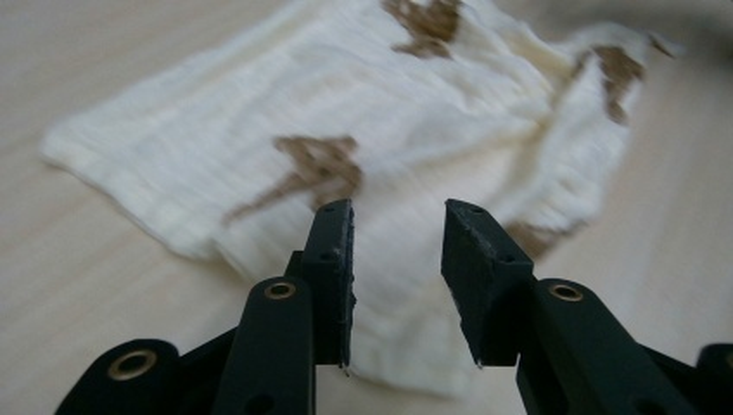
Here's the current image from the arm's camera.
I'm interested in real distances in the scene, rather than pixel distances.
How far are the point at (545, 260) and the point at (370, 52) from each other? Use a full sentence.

Taking depth into account, the point at (545, 260) and the point at (370, 52) are 161 mm apart.

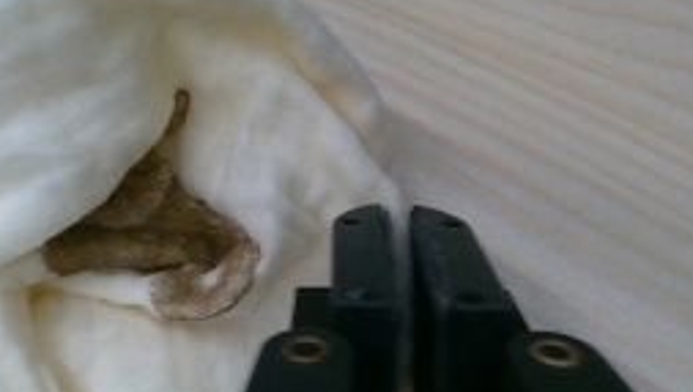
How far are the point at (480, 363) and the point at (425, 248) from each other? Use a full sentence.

Taking depth into account, the point at (480, 363) and the point at (425, 248) are 22 mm apart.

